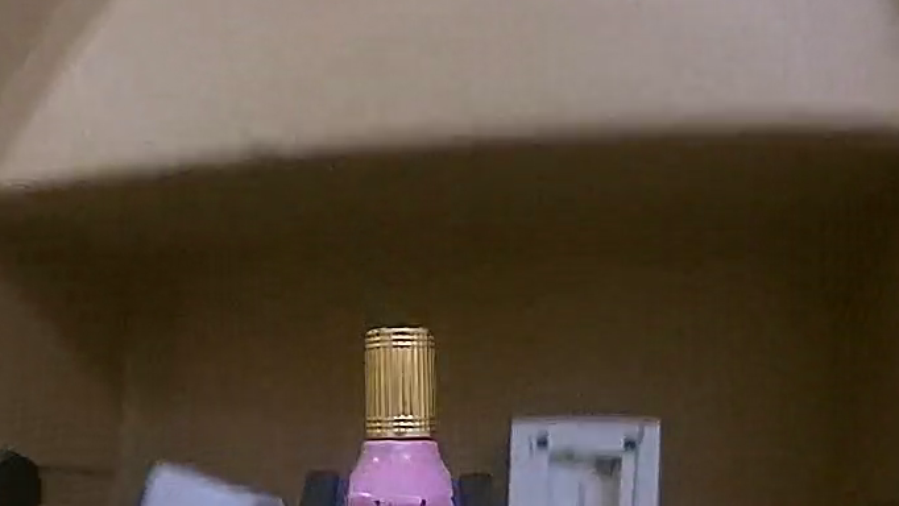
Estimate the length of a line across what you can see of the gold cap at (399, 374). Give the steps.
Actual span ≈ 1.7 cm
Opposite edges: (399, 327), (399, 438)
Apparent span = 438 - 327 = 111 px
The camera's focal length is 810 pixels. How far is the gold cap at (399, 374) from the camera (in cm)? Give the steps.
Distance = focal length × actual span / apparent span = 810 × 1.7 / 111 = 12.4 cm
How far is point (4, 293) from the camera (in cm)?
25.0
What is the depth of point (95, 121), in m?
0.214
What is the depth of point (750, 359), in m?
0.232
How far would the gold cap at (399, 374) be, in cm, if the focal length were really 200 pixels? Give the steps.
Distance = focal length × actual span / apparent span = 200 × 1.7 / 111 = 3.1 cm
